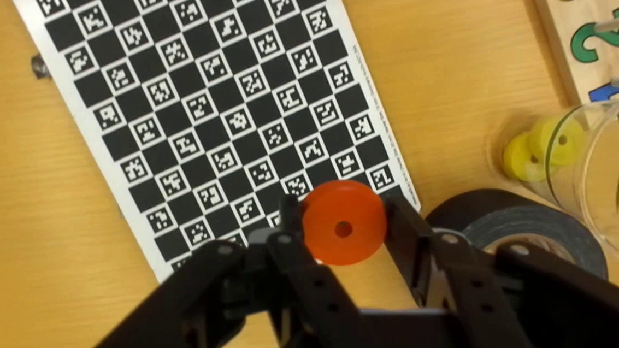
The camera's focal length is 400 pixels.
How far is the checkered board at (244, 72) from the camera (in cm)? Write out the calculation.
Actual size ≈ 19.9 cm
Edges: (83, 135), (352, 31)
Apparent size = √((352 − 83)² + (135 − 31)²) = 288 px
Depth = focal length × actual size / apparent size = 400 × 19.9 / 288 = 27.6 cm
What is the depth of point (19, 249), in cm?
30.8
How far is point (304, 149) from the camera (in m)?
0.287
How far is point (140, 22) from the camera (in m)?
0.268
